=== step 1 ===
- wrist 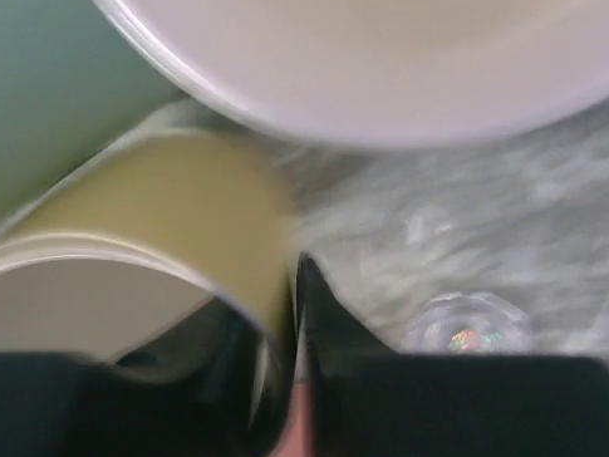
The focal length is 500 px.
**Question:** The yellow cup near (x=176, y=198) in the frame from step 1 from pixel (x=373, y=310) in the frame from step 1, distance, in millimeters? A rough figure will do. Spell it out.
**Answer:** One hundred thirty-one millimetres

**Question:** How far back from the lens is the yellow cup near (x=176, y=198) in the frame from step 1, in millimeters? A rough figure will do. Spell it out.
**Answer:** One hundred twelve millimetres

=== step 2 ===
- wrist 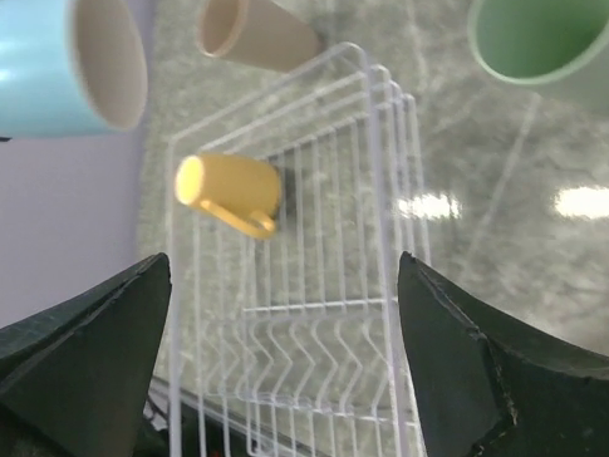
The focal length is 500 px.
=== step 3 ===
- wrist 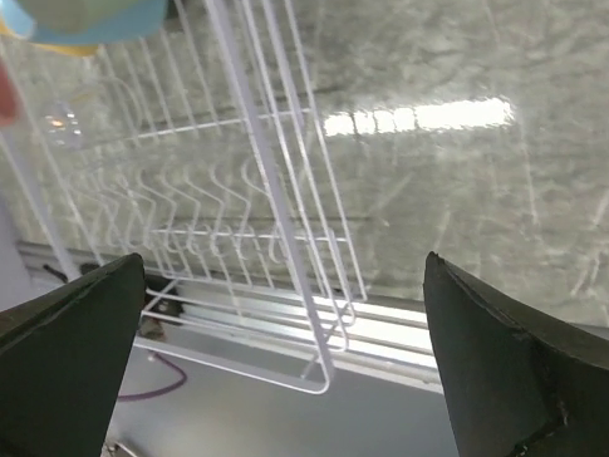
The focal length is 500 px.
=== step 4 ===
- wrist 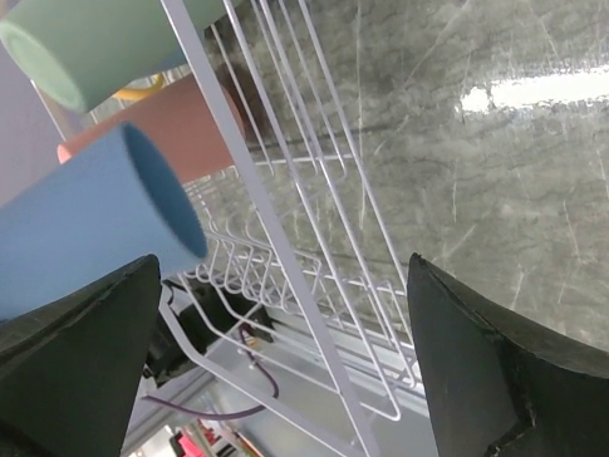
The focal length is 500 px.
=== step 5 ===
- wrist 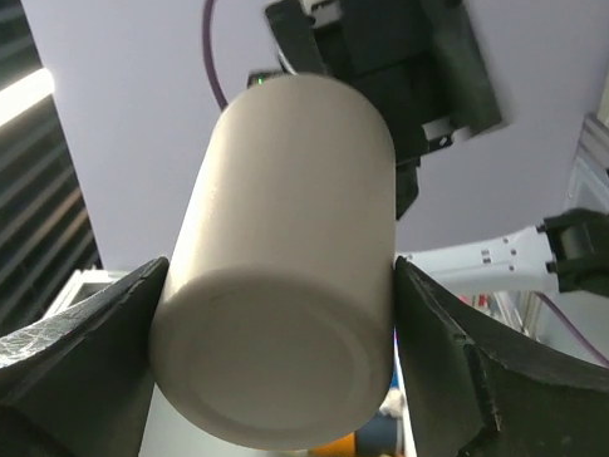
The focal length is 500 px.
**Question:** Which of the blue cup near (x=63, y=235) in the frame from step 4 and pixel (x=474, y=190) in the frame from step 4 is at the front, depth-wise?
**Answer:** The blue cup near (x=63, y=235) in the frame from step 4

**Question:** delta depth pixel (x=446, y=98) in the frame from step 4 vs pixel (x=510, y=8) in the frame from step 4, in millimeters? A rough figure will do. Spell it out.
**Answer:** Fifty-one millimetres

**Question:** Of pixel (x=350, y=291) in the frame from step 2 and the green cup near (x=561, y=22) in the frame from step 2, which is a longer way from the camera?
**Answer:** Pixel (x=350, y=291) in the frame from step 2

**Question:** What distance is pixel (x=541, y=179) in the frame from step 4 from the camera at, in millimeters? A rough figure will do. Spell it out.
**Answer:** Two hundred sixty-two millimetres

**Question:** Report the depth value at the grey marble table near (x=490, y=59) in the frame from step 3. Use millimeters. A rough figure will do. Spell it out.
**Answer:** Three hundred four millimetres

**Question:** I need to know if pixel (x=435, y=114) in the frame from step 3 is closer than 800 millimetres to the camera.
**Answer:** Yes

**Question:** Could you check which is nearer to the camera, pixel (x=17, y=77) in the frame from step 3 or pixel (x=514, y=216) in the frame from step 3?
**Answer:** Pixel (x=514, y=216) in the frame from step 3

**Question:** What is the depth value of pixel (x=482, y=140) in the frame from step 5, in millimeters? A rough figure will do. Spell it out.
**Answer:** Seven hundred ninety-four millimetres

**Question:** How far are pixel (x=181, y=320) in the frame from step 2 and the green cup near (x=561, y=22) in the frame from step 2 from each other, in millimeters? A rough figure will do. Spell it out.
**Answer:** Six hundred forty millimetres

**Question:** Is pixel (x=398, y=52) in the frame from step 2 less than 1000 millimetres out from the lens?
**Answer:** Yes

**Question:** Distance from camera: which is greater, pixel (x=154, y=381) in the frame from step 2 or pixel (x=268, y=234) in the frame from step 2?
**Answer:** Pixel (x=154, y=381) in the frame from step 2

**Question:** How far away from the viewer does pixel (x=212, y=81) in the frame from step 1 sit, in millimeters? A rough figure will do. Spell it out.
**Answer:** Sixty-two millimetres

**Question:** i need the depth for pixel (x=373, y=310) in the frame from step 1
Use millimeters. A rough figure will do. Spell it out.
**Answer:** Two hundred twenty-one millimetres

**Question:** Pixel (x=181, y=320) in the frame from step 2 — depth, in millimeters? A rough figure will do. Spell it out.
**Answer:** Seven hundred seventy-four millimetres

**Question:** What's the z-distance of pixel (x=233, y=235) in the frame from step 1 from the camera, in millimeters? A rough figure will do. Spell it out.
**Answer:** One hundred thirteen millimetres

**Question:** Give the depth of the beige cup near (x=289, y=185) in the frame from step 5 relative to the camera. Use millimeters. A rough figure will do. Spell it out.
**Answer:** One hundred thirty-nine millimetres

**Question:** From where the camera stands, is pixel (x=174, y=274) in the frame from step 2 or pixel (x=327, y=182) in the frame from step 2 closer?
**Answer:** Pixel (x=327, y=182) in the frame from step 2

